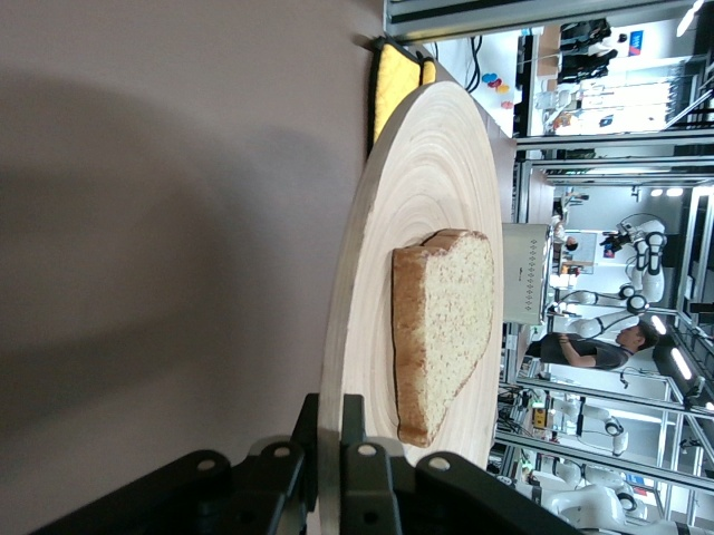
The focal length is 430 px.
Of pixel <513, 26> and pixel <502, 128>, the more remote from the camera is pixel <502, 128>.
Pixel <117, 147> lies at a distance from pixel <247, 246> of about 12.1 centimetres.
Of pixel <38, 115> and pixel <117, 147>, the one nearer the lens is pixel <38, 115>.
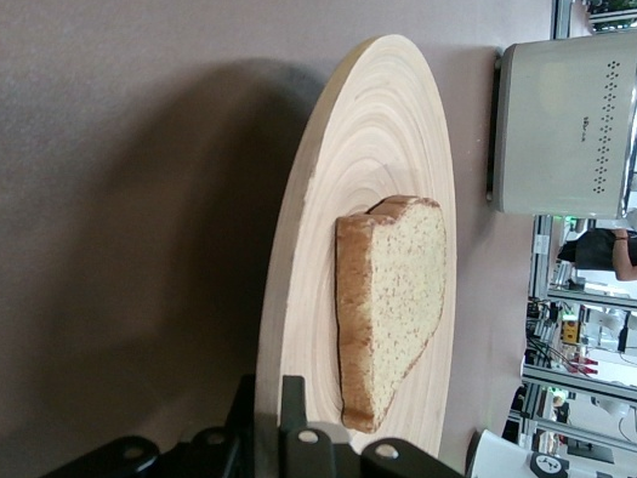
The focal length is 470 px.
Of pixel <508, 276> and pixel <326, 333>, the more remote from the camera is pixel <508, 276>.
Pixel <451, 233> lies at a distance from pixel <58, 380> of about 29.5 centimetres.
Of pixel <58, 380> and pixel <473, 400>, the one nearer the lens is pixel <58, 380>.
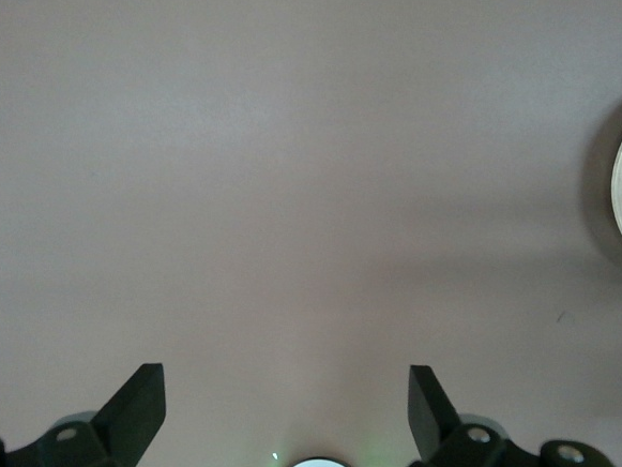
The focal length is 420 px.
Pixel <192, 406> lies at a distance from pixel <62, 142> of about 46.9 centimetres.
